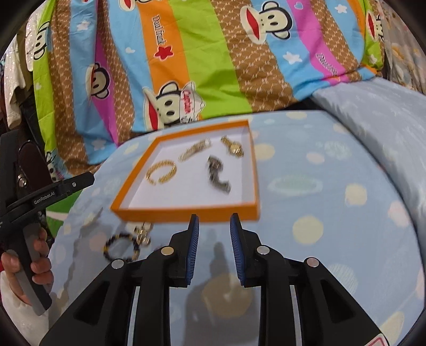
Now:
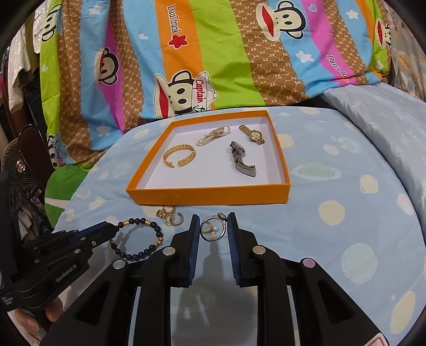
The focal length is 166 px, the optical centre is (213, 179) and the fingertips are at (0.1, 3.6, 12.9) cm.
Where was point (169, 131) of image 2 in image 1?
[154, 146]
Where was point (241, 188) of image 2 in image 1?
[213, 207]
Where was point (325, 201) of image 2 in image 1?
[301, 217]
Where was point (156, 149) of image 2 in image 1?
[140, 166]
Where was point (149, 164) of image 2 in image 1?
[133, 182]
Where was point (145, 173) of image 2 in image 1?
[128, 191]
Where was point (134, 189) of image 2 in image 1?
[118, 208]
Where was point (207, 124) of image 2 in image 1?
[189, 137]
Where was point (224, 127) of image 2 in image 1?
[205, 141]
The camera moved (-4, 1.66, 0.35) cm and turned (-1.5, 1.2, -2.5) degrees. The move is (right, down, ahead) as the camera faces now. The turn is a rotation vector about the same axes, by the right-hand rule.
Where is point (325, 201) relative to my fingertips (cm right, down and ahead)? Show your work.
In image 1: (301, 217)
Lens distortion: too large to triangulate
Estimated depth ~ 16.2 cm
Right of the camera ~ 13.2 cm
Down from the camera ~ 2.7 cm
Offset = (right, down, depth) - fingertips = (13.2, 2.7, 16.2) - (0.1, 3.6, 12.9) = (13.1, -0.9, 3.3) cm
Between the fingers? no
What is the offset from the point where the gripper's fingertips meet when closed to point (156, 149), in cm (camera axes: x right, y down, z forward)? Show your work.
In image 1: (140, 166)
Lens distortion: too large to triangulate
Estimated depth ~ 28.4 cm
Right of the camera ~ -10.3 cm
Down from the camera ~ -5.3 cm
Offset = (right, down, depth) - fingertips = (-10.3, -5.3, 28.4) - (0.1, 3.6, 12.9) = (-10.4, -8.9, 15.5) cm
Between the fingers? no
